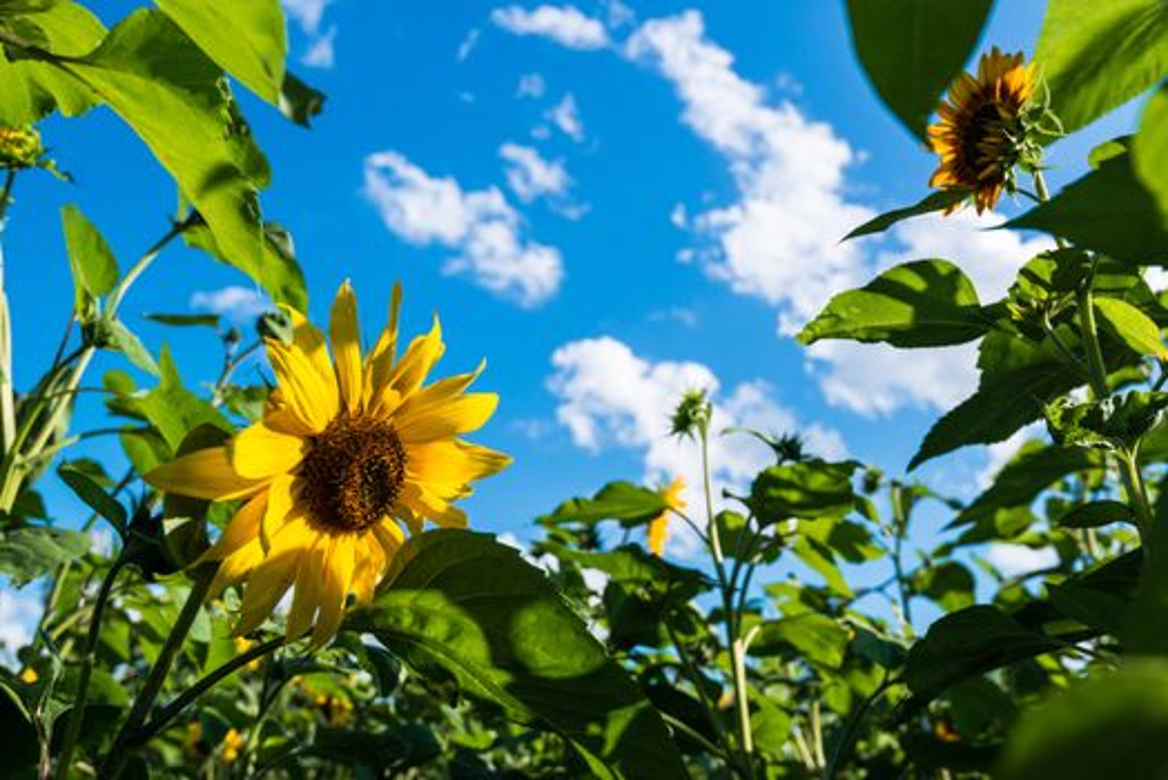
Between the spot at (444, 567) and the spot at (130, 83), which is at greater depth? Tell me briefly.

I think the spot at (444, 567).

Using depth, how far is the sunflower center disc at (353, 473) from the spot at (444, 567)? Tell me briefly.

Around 3.6 inches, point to point.

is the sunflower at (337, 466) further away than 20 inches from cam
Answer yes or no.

Yes

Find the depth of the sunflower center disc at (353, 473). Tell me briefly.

Approximately 29.0 inches.

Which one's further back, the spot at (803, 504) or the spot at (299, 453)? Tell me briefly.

The spot at (803, 504) is the farther one.

